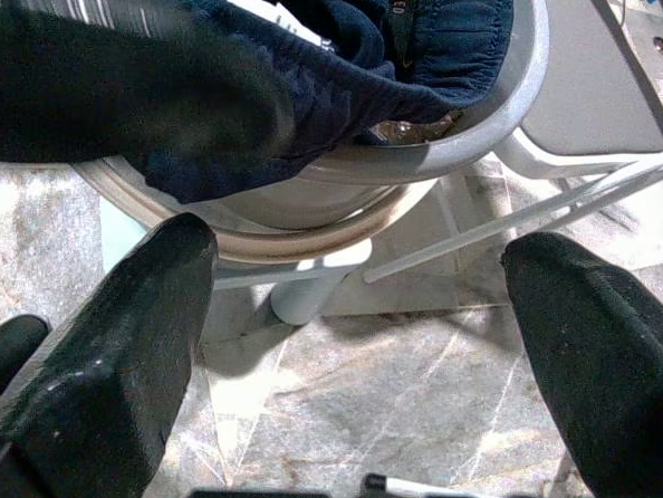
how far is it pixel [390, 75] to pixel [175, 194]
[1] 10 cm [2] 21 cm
1
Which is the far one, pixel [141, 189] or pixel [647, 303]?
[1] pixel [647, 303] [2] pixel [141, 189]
2
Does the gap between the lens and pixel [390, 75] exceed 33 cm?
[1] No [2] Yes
1
